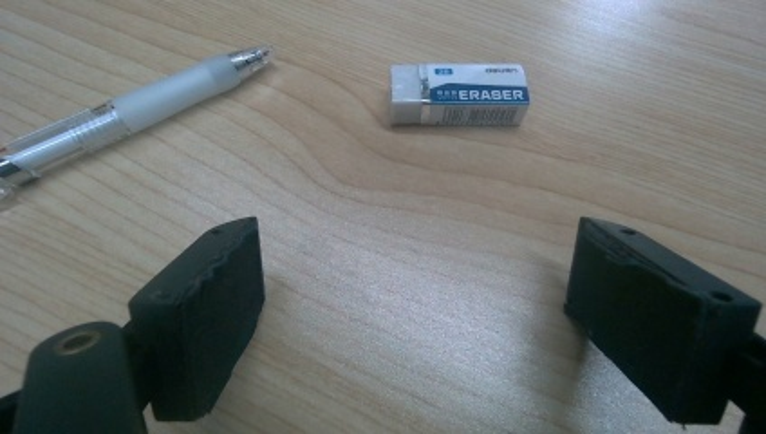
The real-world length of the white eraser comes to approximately 4.3 cm.
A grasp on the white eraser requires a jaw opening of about 1.9 cm.
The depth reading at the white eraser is 12.3 cm.
